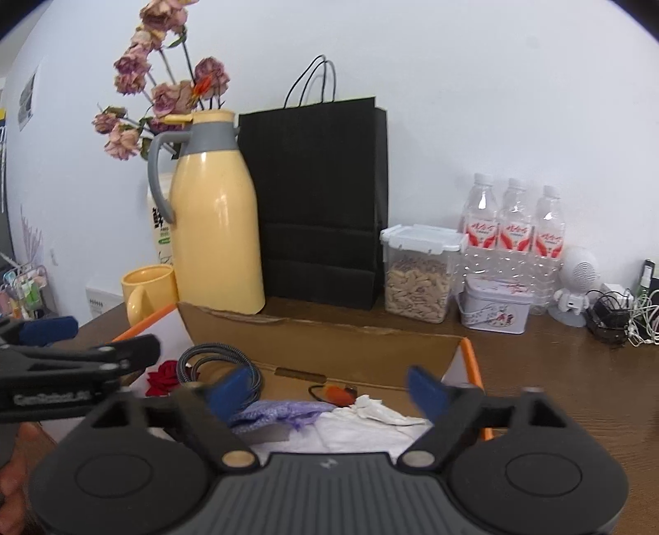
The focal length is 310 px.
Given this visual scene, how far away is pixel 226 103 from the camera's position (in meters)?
0.55

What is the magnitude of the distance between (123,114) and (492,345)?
82.6cm

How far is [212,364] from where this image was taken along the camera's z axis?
342 millimetres

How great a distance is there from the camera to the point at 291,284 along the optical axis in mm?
525

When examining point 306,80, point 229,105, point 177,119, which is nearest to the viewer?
point 177,119

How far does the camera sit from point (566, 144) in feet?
1.21

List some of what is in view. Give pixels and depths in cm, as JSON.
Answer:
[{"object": "box", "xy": [330, 329], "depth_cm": 30.0}, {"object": "purple cloth", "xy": [280, 412], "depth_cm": 14.8}]

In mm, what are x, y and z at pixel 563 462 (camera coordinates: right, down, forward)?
(50, 36, 44)

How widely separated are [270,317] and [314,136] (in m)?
0.30

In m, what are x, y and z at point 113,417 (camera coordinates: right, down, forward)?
(-0.064, 0.036, 0.069)

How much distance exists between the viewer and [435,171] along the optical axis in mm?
483

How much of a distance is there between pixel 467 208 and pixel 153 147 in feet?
1.60

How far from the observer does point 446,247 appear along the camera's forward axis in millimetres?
386

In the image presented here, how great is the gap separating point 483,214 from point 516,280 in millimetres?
123

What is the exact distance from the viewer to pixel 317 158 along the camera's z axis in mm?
439

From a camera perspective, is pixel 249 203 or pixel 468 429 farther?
pixel 249 203

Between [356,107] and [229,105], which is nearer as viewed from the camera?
[356,107]

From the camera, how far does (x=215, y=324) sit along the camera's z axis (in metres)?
0.34
